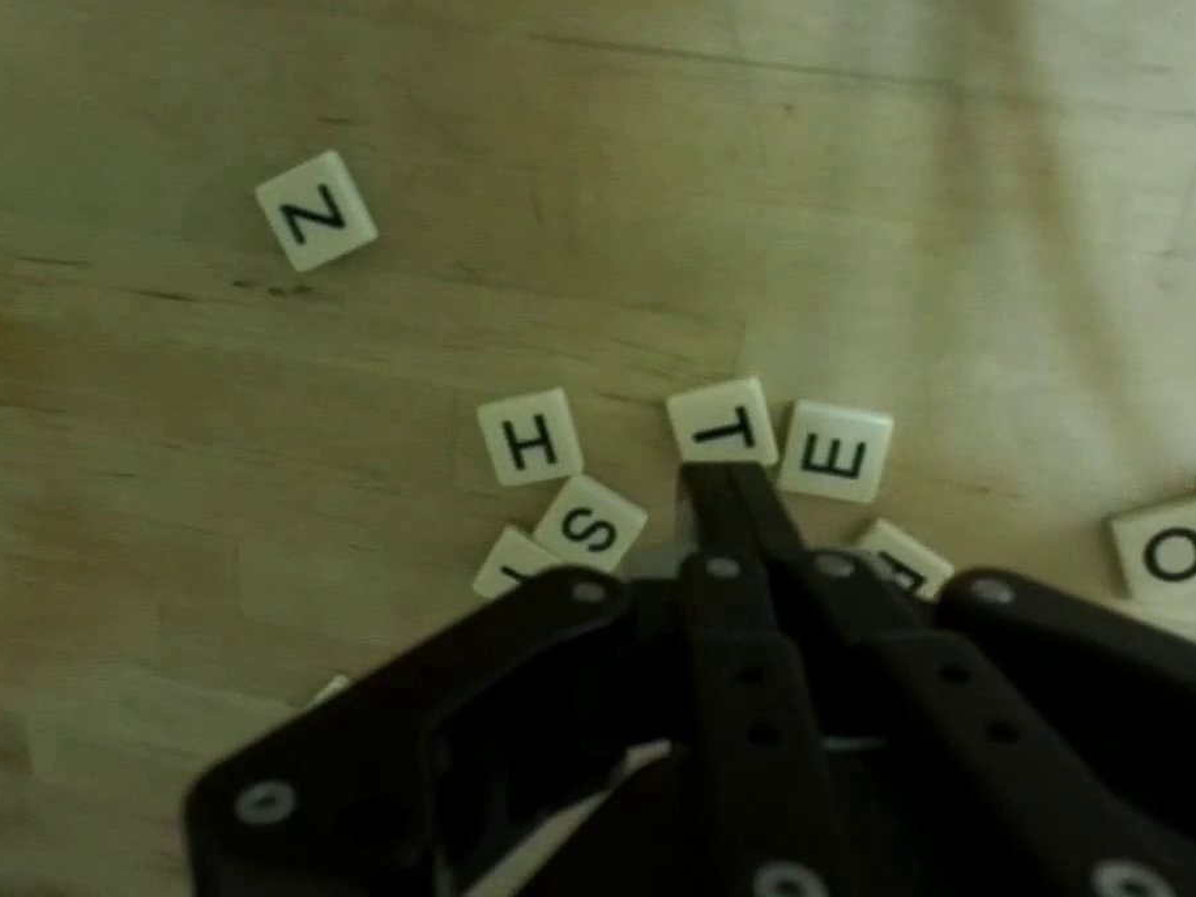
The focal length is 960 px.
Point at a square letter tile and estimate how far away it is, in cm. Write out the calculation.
Location: (312, 206)
Endpoints: (294, 169), (338, 256)
Size in pixels = √((338 - 294)² + (256 - 169)²) = 97 px
Real size ≈ 1.9 cm
Depth = focal length · real size / size in pixels = 960 · 1.9 / 97 = 18.8 cm
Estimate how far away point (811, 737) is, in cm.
8.8
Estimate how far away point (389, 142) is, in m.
0.185
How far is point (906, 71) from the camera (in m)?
0.164
